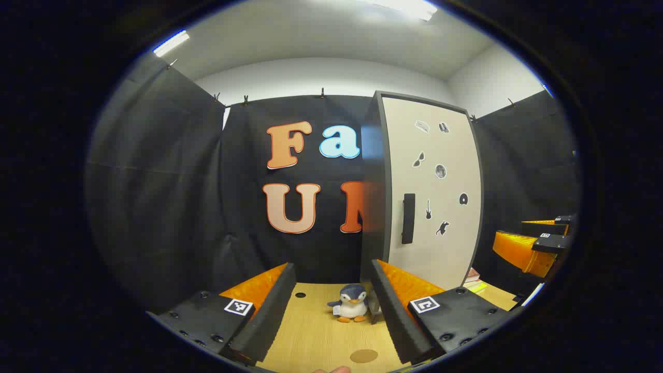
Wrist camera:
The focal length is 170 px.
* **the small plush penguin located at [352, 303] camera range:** 0.485 metres
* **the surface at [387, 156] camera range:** 0.425 metres
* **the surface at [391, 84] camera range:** 1.136 metres
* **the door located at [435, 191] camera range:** 0.402 metres
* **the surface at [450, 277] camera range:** 0.388 metres
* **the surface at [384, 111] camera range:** 0.429 metres
